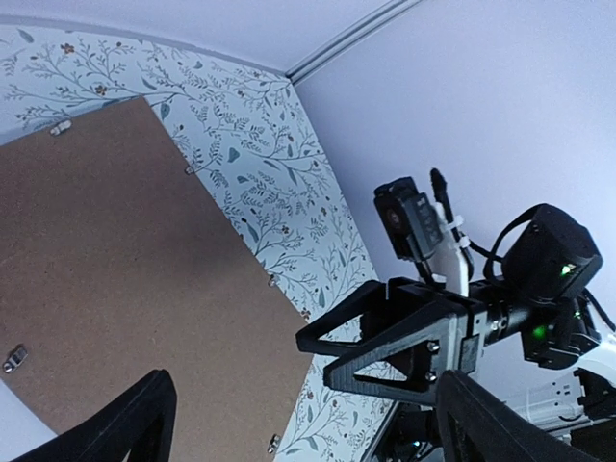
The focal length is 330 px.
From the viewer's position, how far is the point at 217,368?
308 millimetres

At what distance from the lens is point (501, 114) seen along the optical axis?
0.53 meters

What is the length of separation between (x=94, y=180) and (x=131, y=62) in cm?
19.2

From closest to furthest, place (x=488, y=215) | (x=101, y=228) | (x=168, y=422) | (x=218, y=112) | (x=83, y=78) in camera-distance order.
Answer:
(x=168, y=422), (x=101, y=228), (x=83, y=78), (x=218, y=112), (x=488, y=215)

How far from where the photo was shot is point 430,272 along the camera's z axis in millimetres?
216

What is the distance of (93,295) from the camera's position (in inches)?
8.89

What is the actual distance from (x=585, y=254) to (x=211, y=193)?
0.39 meters

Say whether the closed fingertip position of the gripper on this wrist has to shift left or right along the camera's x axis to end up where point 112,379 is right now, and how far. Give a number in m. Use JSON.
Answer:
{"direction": "left", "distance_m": 0.152}

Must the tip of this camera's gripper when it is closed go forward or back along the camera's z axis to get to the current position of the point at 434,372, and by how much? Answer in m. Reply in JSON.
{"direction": "forward", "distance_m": 0.081}

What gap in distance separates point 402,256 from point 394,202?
1.68 inches

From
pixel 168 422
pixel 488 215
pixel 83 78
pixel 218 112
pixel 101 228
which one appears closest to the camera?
pixel 168 422

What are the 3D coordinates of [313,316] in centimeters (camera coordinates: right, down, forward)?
(1.2, 13.0, 46.5)

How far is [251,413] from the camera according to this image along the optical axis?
31.4cm

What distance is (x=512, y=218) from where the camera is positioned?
55.4 centimetres

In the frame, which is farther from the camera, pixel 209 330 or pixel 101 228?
pixel 209 330

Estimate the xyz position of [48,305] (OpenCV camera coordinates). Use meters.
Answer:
(-0.192, 0.059, 0.189)

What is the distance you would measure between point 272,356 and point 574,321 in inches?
12.75

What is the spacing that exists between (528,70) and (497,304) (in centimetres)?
52.6

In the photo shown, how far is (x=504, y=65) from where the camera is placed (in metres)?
0.50

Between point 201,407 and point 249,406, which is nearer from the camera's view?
point 201,407

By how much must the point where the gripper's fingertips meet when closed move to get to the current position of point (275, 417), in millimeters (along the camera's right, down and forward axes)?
(-34, 169, 241)

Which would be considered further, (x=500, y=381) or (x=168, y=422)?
(x=500, y=381)

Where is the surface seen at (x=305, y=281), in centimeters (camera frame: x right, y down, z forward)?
(0.1, 8.1, 48.0)

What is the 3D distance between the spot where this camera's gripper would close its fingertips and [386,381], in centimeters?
10.2

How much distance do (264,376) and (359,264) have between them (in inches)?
13.06

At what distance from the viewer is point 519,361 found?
575mm

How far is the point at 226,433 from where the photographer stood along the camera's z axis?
27.6cm
